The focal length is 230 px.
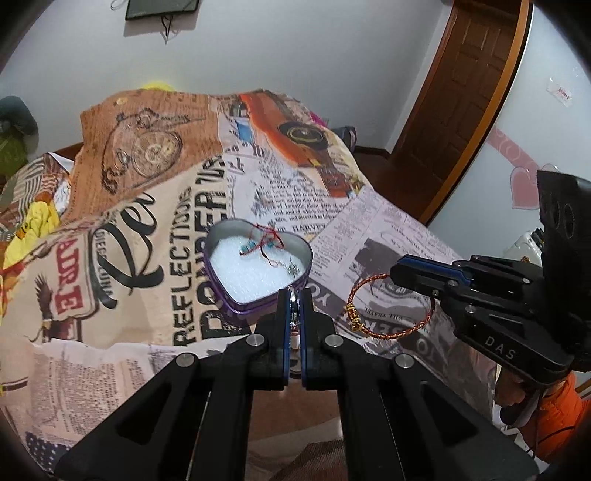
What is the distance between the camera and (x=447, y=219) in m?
1.080

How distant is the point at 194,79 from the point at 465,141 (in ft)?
6.430

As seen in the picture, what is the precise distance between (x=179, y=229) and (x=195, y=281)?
0.224 feet

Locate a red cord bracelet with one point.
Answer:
(263, 244)

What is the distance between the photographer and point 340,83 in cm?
137.1

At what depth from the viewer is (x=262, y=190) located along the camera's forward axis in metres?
0.311

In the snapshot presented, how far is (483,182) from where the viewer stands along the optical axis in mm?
831

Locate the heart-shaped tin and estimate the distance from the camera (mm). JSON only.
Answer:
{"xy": [221, 266], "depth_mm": 186}

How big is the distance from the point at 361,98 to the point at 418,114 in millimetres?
595

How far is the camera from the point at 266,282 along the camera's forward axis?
7.38 inches

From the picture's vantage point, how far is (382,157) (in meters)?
2.114

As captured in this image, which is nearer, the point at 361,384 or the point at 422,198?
the point at 361,384

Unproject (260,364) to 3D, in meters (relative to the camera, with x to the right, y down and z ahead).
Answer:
(-0.013, 0.044, 0.071)

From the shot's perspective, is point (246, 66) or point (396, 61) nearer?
point (246, 66)

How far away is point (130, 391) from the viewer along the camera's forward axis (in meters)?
0.105

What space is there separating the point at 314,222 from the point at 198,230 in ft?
0.474

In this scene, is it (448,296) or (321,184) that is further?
(321,184)

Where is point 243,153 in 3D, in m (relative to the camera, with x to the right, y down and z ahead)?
(-0.098, -0.160, 0.400)

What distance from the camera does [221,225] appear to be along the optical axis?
21.3 cm
